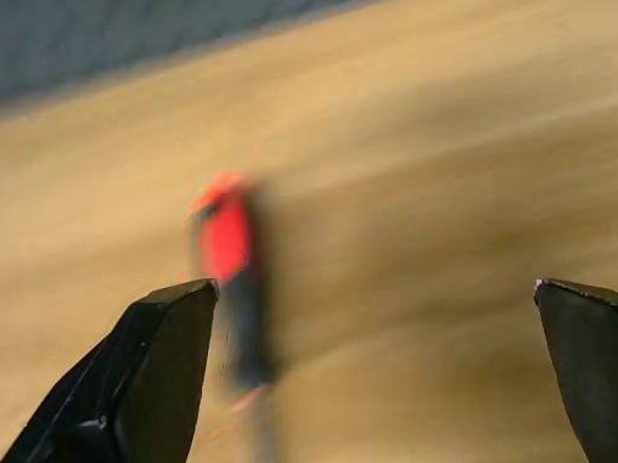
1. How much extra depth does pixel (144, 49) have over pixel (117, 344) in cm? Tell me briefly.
Approximately 20.1 cm.
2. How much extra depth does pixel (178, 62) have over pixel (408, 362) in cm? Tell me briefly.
Approximately 9.4 cm.
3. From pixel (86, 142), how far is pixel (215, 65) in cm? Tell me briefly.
Roughly 8.3 cm.
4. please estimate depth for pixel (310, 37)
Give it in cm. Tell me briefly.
25.2 cm or so.
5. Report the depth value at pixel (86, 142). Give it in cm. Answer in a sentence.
It's about 27.1 cm away.
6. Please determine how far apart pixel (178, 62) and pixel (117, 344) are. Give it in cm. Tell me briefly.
Straight line: 23.3 cm.
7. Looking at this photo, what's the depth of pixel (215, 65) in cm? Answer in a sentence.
Its depth is about 26.3 cm.
